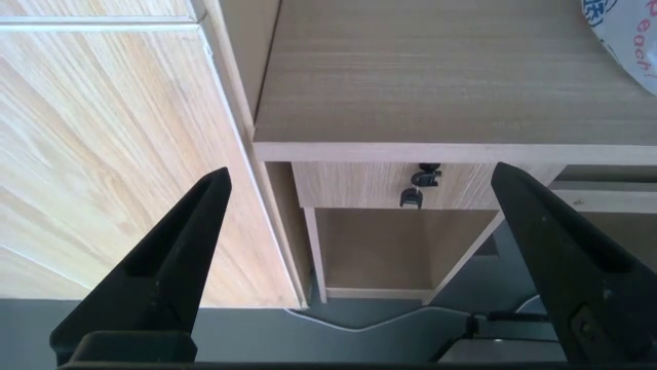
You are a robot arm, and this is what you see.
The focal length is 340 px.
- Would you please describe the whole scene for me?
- The photo looks down at a wood-grain desk with a drawer and an open compartment beneath it, next to a light wooden panel on the left. Two black gripper fingers reach in from the sides, and part of a white package with printed lettering shows at the upper right. The floor below is grey, with a pale cable running across it.
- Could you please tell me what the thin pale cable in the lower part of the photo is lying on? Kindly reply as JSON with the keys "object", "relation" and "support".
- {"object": "thin pale cable", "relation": "on", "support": "grey floor"}
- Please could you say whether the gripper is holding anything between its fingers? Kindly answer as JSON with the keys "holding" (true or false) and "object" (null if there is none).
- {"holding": false, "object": null}
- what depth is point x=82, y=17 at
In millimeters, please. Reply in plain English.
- 202 mm.
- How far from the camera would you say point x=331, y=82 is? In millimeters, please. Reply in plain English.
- 324 mm.
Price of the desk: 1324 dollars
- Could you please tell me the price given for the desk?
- 1324 dollars
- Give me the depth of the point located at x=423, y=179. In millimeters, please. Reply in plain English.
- It's roughly 321 mm from the lens.
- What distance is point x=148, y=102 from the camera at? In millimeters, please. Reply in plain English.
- Roughly 254 mm.
